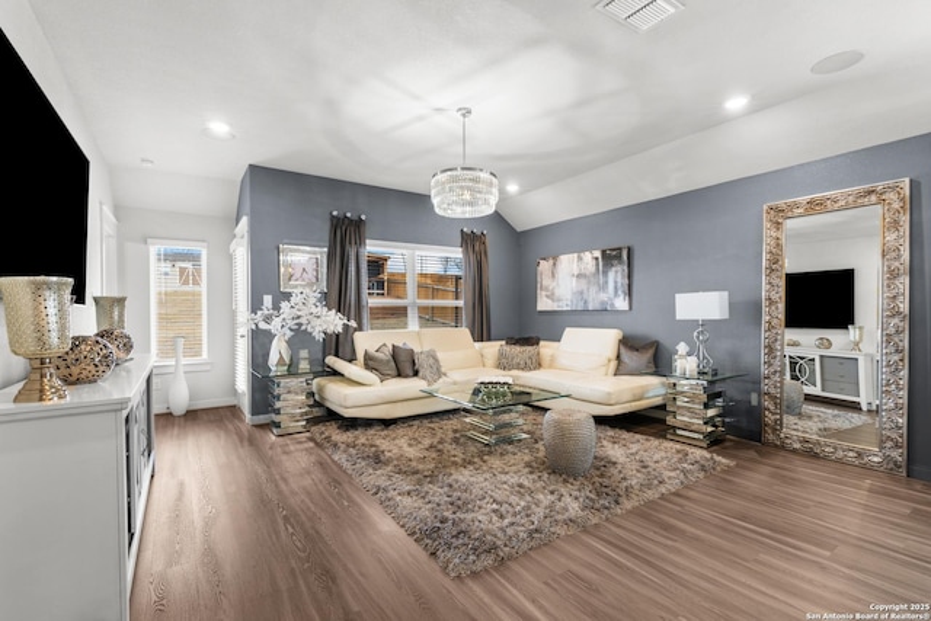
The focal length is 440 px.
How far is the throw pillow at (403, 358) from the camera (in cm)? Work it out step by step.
Edges: (403, 344), (405, 378)
Actual span ≈ 38.2 cm
Span in pixels = √((405 - 403)² + (378 - 344)²) = 34 px
Depth = focal length × actual span / span in pixels = 440 × 38.2 / 34 = 494.4 cm
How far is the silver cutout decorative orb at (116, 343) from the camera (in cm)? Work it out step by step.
Edges: (104, 328), (128, 360)
Actual span ≈ 25.0 cm
Span in pixels = √((128 - 104)² + (360 - 328)²) = 40 px
Depth = focal length × actual span / span in pixels = 440 × 25.0 / 40 = 275.0 cm
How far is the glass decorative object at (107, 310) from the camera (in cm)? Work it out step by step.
Edges: (109, 295), (109, 329)
Actual span ≈ 24.5 cm
Span in pixels = 329 - 295 = 34 px
Depth = focal length × actual span / span in pixels = 440 × 24.5 / 34 = 317.1 cm
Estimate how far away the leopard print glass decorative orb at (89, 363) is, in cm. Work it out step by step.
Edges: (55, 361), (115, 361)
Actual span ≈ 27.3 cm
Span in pixels = 115 - 55 = 60 px
Depth = focal length × actual span / span in pixels = 440 × 27.3 / 60 = 200.2 cm
